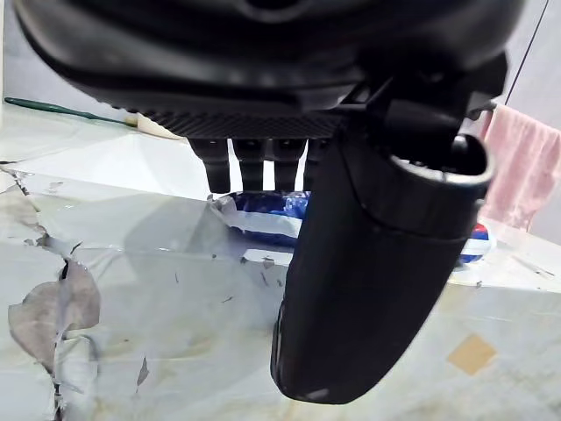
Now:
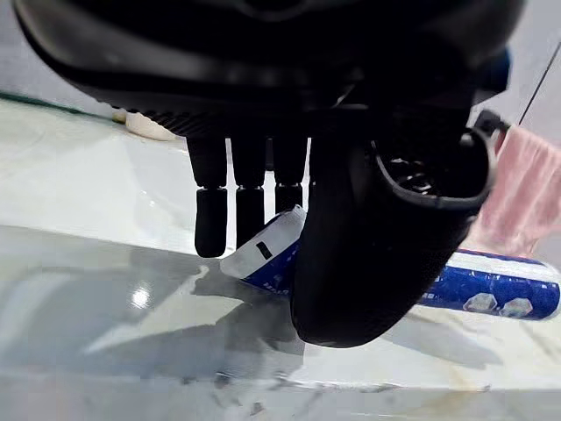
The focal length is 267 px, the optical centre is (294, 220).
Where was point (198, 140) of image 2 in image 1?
on the gripper
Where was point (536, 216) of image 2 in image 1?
[531, 189]
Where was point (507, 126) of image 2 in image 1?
[494, 106]
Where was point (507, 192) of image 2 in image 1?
[501, 168]
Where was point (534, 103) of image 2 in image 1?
[517, 83]
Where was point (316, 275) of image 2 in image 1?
on the gripper
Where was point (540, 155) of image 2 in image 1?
[528, 131]
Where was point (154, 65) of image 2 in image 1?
on the gripper
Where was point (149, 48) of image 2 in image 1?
on the gripper
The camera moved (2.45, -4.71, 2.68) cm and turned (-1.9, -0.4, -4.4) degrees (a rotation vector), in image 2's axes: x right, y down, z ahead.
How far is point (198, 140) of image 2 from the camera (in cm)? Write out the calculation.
Same point in image 1: it moves with the camera, so can't triangulate
Estimated depth ≈ 11.1 cm
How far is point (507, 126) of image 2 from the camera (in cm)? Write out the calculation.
Same point in image 1: (494, 106)
Lens distortion: small
Corrected for the turn = (494, 106) rotated by (1.9, 0.4, 4.4) degrees = (508, 111)
Shift in y = 111 - 126 = -15 px
Pixels from centre = 111 - 220 = -109 px
Depth = (focal length · move down - pixels from centre · move ahead) / shift = (267 · (-4.71) - (-109) · 2.68) / (-15) = (-1257.57 - (-292.12)) / (-15) = -965.45 / (-15) = 64.4 cm
